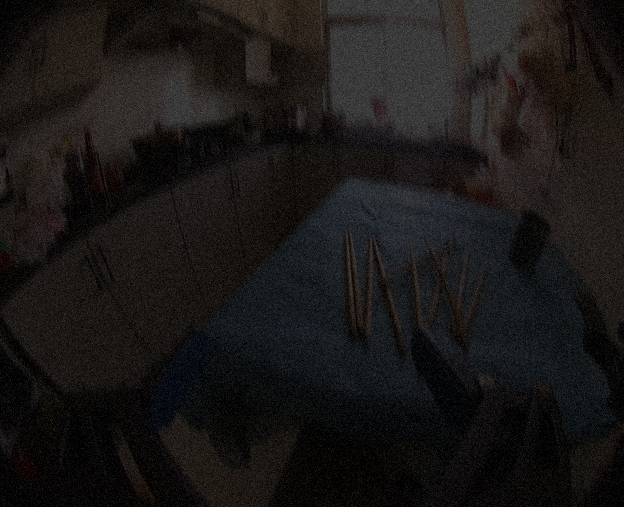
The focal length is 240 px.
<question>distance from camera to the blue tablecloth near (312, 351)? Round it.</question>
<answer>About 9 inches from the camera.</answer>
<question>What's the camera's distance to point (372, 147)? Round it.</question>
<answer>The camera is 58 inches from point (372, 147).</answer>
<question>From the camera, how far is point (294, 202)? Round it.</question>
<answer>It's roughly 75 inches from the lens.</answer>
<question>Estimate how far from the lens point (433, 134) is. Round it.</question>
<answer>66 inches.</answer>
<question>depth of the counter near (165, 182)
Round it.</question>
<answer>Roughly 29 inches from the viewpoint.</answer>
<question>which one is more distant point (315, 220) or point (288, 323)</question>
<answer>It's point (315, 220).</answer>
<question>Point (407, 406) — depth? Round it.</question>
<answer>Somewhere near 6 inches.</answer>
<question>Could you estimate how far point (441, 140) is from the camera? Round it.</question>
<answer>It's roughly 65 inches from the lens.</answer>
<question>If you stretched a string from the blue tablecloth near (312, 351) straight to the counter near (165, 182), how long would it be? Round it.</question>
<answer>That's roughly 33 inches.</answer>
